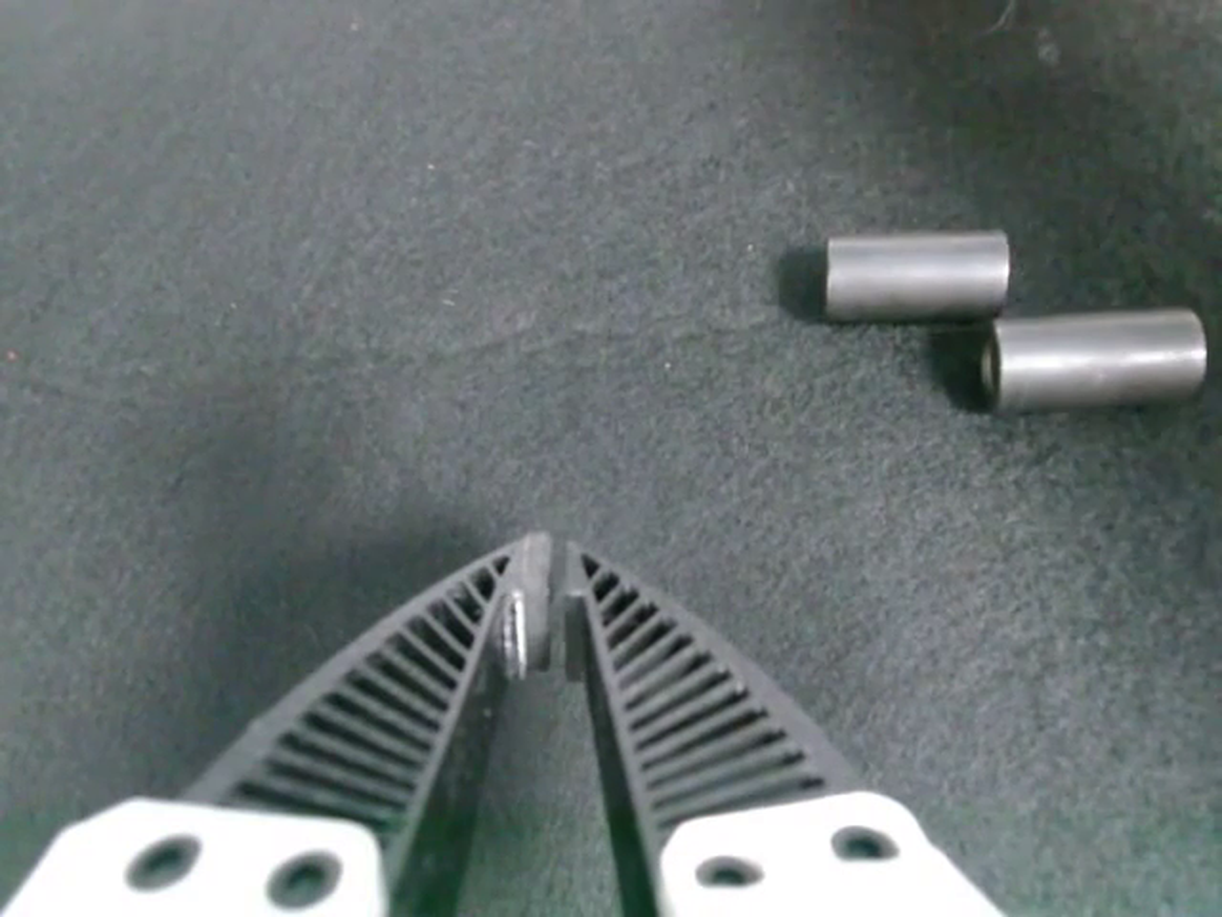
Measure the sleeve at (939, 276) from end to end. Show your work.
Actual size: about 3.5 cm
Edges: (825, 280), (1008, 275)
Size in the image = sqrt((1008 - 825)^2 + (280 - 275)^2) = 183 px
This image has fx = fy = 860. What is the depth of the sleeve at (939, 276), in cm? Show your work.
Depth = focal length * actual size / size in the image = 860 * 3.5 / 183 = 16.4 cm
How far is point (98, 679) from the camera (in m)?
0.192
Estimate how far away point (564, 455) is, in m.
0.188
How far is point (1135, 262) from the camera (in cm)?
17.5
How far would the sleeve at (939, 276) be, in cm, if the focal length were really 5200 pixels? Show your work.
Depth = focal length * actual size / size in the image = 5200 * 3.5 / 183 = 99.5 cm
